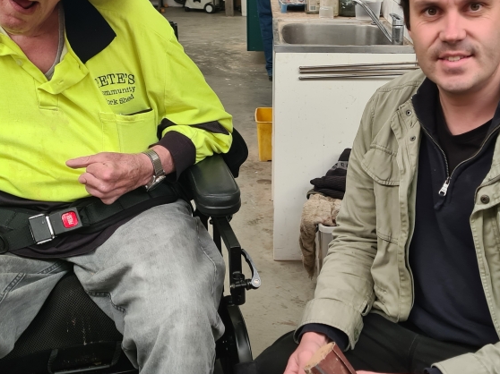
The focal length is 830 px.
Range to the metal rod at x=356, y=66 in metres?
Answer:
~2.17m.
